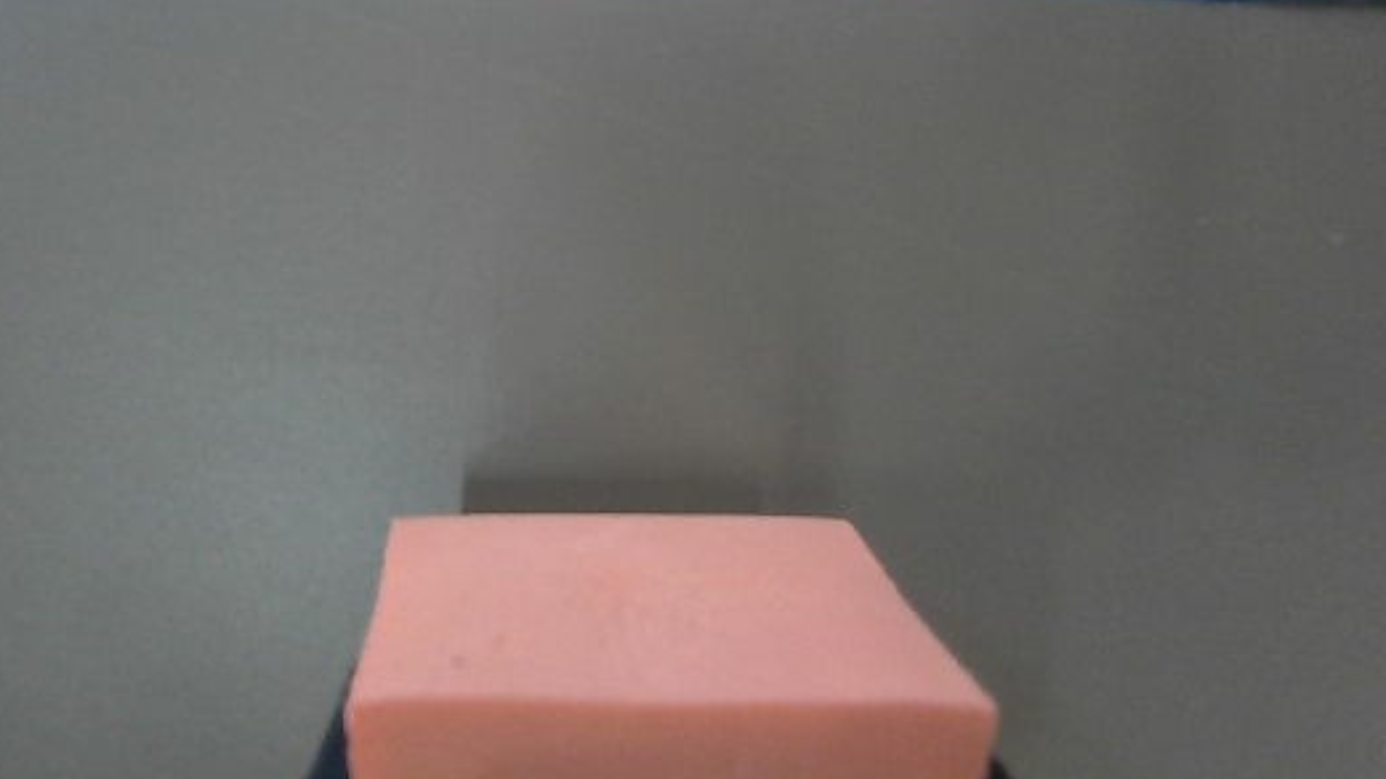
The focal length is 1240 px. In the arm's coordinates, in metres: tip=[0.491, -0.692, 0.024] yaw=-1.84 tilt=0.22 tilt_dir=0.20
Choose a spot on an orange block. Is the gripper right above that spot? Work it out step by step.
Orange block: pixel (615, 711)
Where the gripper would land: (631, 719)
Gap right in the picture ≈ 0.001 m
Gap up in the picture ≈ 0.013 m
Picture right, in the arm's axes = (cos(yaw), sin(yaw)) = (cos(-1.84), sin(-1.84)) = (-0.266, -0.964)
Picture up, in the arm's axes = (-sin(yaw), cos(yaw)) = (0.964, -0.266)
Move = gap right × picture right + gap up × picture up = 0.001 × (-0.266, -0.964) + 0.013 × (0.964, -0.266) = (0.012, -0.004) m
Target = tip + move = (0.491, -0.692) + (0.012, -0.004) = (0.503, -0.696) m
Length of the move = √(0.012² + (-0.004)²) = 0.013 m
Lined up (within 0.02 m)? 0.013 < 0.02, so yes
